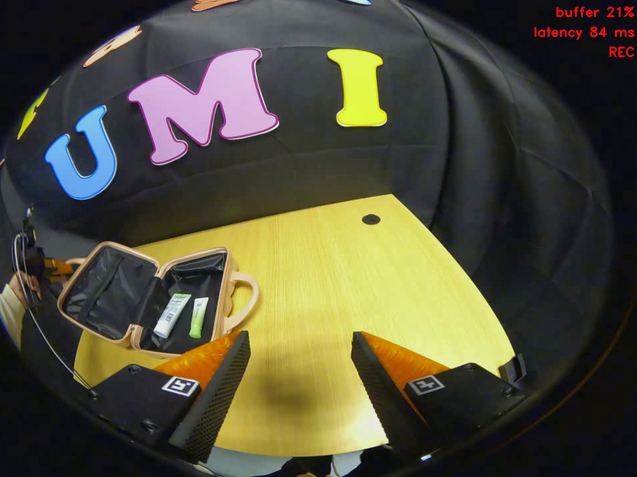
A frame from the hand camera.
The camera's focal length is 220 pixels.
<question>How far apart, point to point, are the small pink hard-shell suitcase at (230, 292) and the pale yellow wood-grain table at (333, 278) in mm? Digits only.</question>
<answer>237</answer>
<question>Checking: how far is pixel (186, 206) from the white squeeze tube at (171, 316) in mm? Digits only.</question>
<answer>404</answer>
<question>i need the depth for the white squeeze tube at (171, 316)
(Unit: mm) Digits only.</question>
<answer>367</answer>
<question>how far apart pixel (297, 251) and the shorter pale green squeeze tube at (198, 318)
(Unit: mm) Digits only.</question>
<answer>321</answer>
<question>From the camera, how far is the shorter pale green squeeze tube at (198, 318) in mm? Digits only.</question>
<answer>378</answer>
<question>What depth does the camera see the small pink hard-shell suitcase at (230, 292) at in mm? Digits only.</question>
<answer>429</answer>
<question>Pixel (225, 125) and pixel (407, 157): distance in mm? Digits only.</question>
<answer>577</answer>
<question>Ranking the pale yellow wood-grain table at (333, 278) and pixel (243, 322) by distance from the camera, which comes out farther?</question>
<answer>pale yellow wood-grain table at (333, 278)</answer>
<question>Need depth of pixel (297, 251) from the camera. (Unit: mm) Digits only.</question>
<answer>572</answer>
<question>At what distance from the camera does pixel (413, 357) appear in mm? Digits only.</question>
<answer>98</answer>
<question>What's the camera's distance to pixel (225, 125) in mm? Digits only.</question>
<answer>432</answer>
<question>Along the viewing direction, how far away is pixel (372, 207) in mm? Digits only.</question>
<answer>708</answer>
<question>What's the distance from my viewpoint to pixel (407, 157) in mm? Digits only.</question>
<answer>638</answer>
